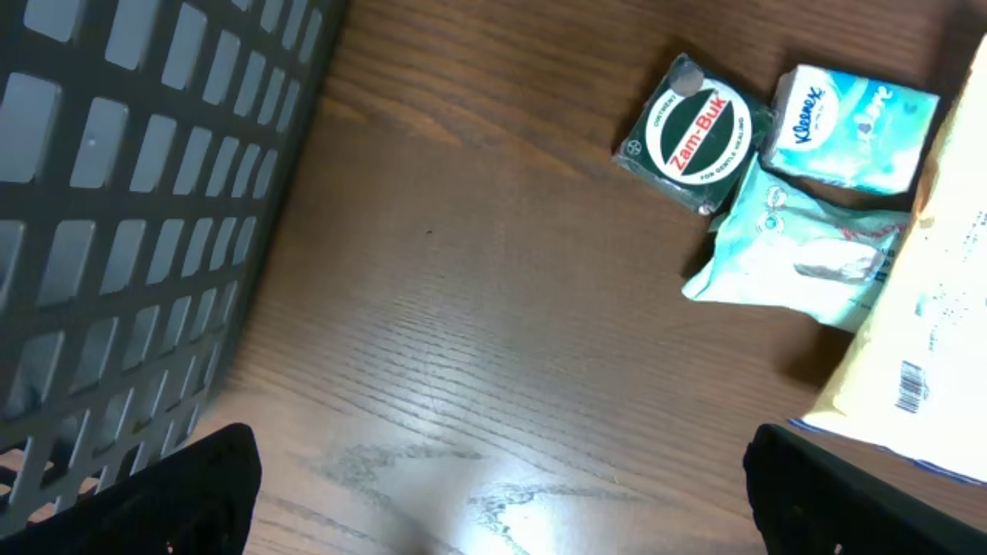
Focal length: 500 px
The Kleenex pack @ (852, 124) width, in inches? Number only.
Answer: 2.9
